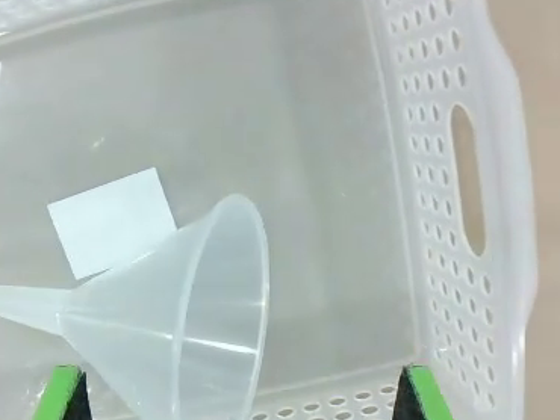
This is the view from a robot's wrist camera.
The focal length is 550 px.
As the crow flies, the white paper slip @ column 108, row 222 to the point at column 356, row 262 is 111mm.
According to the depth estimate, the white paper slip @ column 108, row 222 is 229mm from the camera.
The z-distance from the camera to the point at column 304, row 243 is 241mm.
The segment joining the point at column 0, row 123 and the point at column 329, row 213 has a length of 151mm.
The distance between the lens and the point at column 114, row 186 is 227mm.
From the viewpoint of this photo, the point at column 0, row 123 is 217mm away.
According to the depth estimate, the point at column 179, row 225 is 234mm from the camera.
